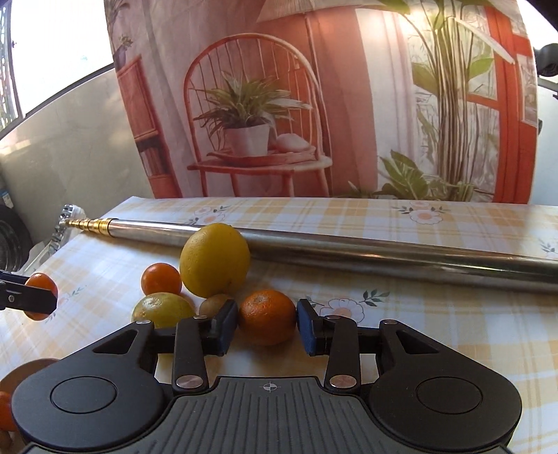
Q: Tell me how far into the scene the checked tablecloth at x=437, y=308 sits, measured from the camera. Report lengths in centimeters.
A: 14.9cm, roughly.
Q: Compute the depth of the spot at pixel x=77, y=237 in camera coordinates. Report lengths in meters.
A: It's about 0.419m away.
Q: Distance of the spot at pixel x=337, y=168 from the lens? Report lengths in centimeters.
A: 58.9cm, roughly.
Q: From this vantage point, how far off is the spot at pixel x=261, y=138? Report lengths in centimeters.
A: Depth: 63.1cm.
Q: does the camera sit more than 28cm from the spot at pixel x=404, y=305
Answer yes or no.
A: no
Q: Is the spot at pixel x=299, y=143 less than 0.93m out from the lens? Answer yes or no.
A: yes
